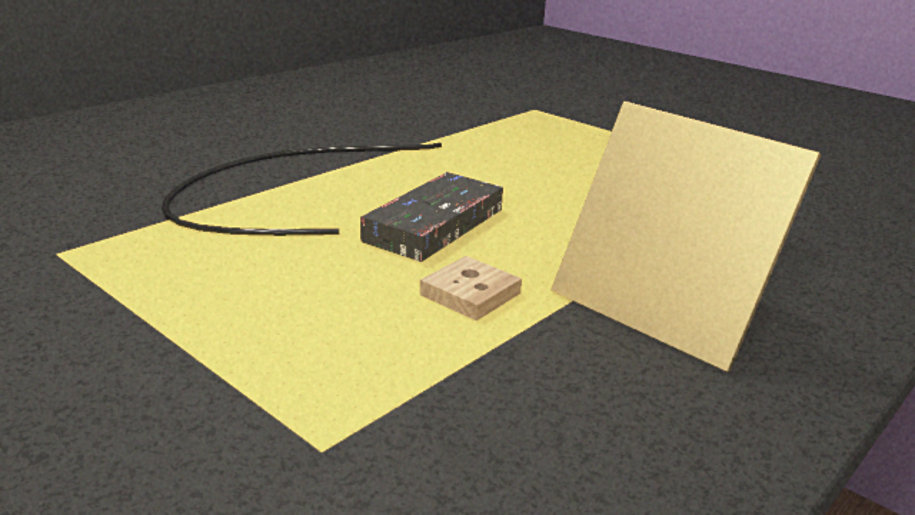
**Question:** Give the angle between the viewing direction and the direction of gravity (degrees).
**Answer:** 63

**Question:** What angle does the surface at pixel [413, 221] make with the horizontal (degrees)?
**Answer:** 0

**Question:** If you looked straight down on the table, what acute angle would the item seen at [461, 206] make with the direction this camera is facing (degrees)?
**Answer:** 31

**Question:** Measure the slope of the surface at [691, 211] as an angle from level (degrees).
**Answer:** 64

